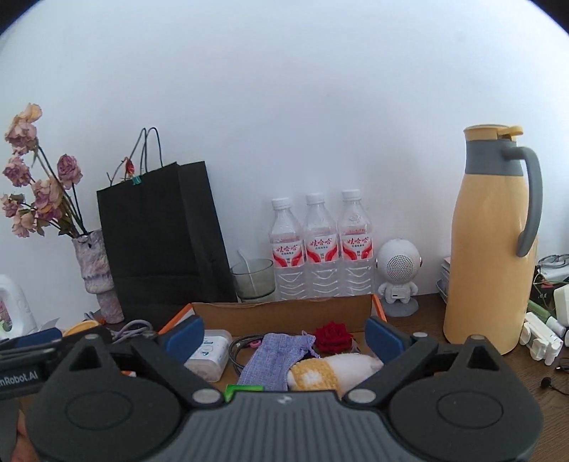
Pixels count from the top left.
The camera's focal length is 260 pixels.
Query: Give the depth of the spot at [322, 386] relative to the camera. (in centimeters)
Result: around 25.8cm
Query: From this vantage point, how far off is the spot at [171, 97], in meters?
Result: around 0.471m
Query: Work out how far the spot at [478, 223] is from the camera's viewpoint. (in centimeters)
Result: around 26.9cm
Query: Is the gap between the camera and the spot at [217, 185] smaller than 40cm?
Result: no
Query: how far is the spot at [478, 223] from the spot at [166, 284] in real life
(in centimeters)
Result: around 53.0cm
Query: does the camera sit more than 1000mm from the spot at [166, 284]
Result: no
